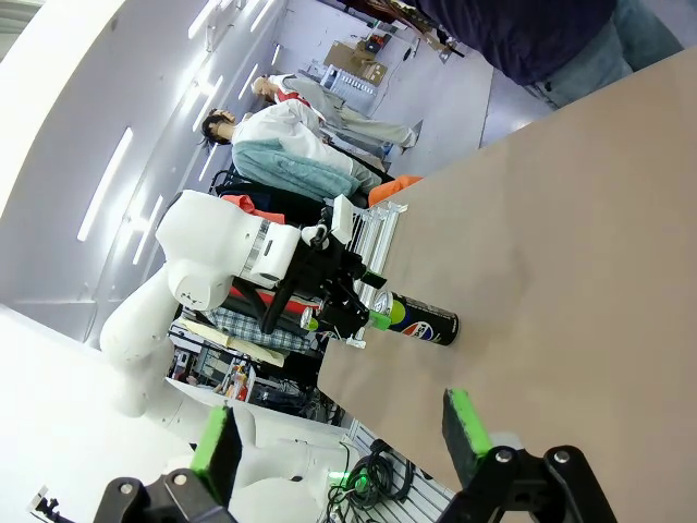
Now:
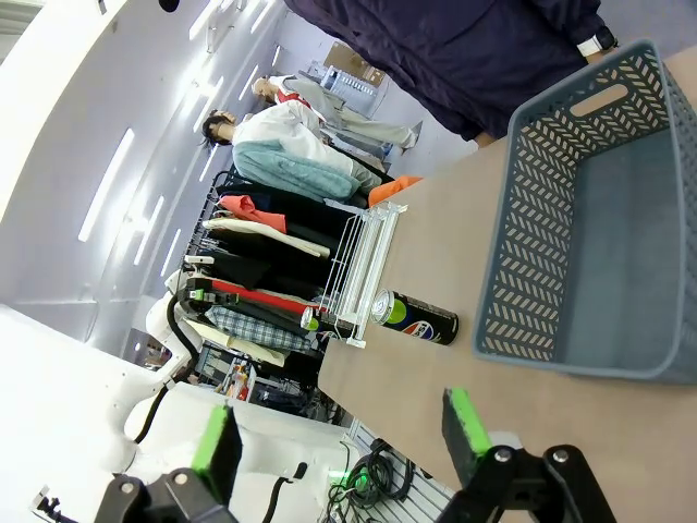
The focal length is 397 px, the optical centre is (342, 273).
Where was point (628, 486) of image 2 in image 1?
[629, 488]
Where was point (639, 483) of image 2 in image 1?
[640, 485]
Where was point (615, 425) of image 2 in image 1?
[616, 427]
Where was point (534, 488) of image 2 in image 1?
on the gripper
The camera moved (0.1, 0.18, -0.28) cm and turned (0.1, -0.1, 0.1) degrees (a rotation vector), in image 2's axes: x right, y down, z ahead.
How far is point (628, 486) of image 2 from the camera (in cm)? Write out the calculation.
In image 1: (629, 488)
Lens distortion: too large to triangulate
Estimated depth ~ 27.9 cm
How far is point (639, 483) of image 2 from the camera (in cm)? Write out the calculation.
In image 1: (640, 485)
Lens distortion: too large to triangulate
Estimated depth ~ 26.8 cm
